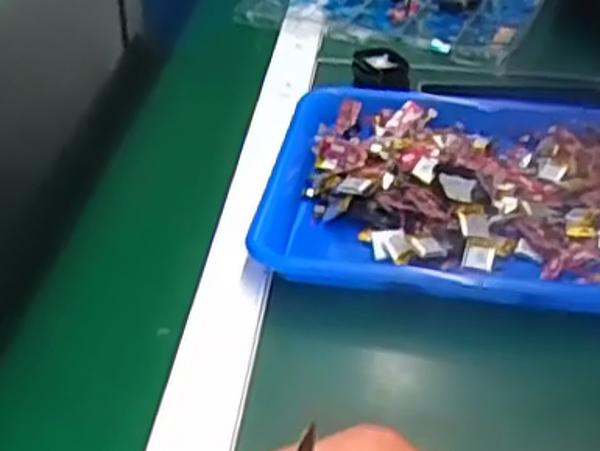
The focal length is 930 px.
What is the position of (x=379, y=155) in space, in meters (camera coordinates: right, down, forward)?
(0.056, -0.049, 0.652)

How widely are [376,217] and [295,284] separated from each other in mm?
79

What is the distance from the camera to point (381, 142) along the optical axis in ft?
2.191

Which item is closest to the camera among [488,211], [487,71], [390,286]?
[390,286]

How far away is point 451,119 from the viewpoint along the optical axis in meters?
0.707

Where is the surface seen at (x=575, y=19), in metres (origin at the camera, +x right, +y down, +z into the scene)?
(0.269, -0.201, 0.898)

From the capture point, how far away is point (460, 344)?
558mm

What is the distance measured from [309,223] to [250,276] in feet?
0.237

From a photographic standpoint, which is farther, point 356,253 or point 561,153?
point 561,153

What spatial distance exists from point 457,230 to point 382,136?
12.2 cm

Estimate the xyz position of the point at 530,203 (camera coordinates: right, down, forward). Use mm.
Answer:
(154, -15, 615)

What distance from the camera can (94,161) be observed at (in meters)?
1.404

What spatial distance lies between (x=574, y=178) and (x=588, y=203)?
3.1 centimetres

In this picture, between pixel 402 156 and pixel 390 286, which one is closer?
pixel 390 286

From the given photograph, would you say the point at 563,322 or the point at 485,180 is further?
the point at 485,180

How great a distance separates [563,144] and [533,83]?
7.54 inches

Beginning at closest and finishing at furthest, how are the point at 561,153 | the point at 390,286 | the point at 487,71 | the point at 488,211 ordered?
the point at 390,286 → the point at 488,211 → the point at 561,153 → the point at 487,71

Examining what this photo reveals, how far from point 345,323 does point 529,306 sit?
0.111m

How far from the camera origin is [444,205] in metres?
0.590

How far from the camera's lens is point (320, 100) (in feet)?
2.361

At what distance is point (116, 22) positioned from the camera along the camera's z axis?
1789 millimetres

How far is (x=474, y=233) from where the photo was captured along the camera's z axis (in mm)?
583

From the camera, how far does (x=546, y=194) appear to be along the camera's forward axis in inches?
24.73
